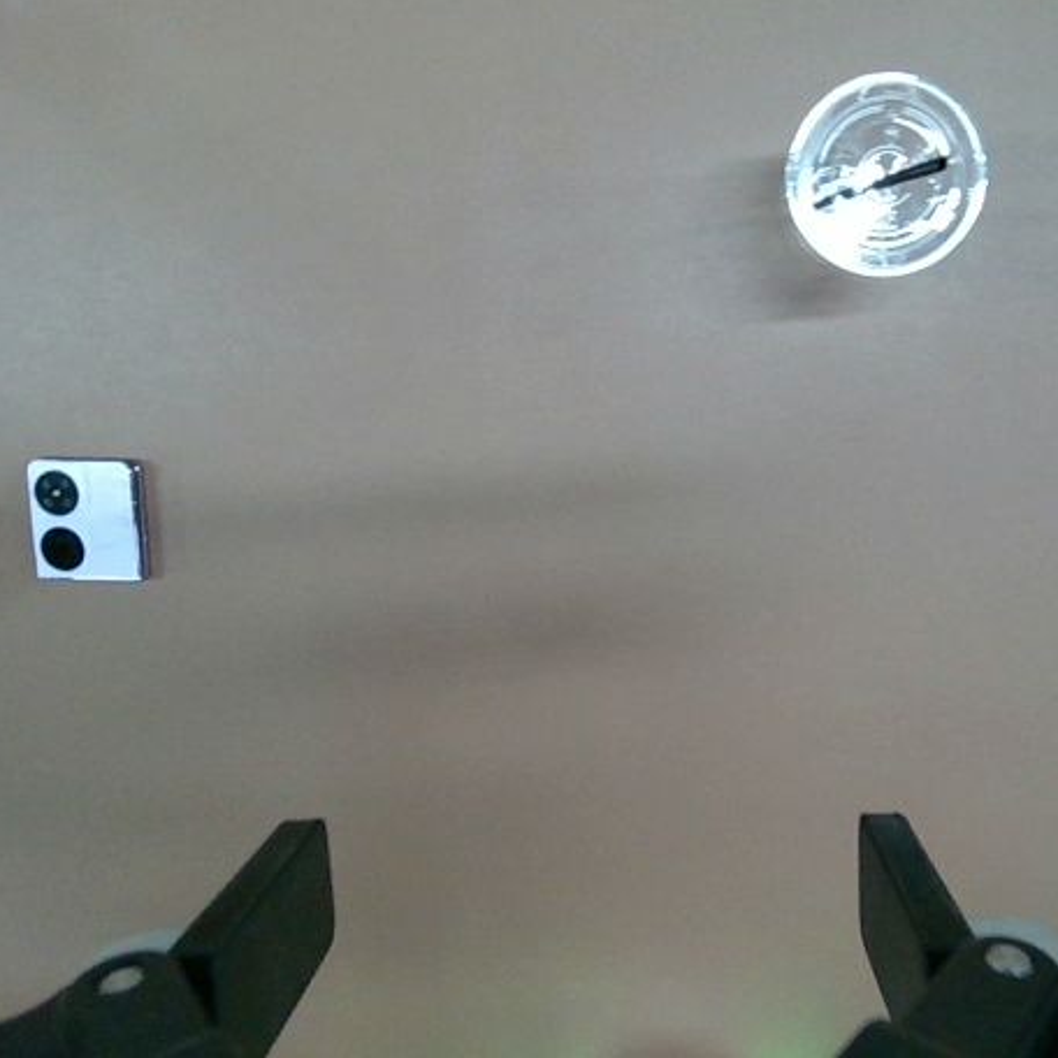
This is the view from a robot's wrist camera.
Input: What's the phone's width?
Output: 8.0cm.
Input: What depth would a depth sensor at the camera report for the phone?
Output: 61.5cm.
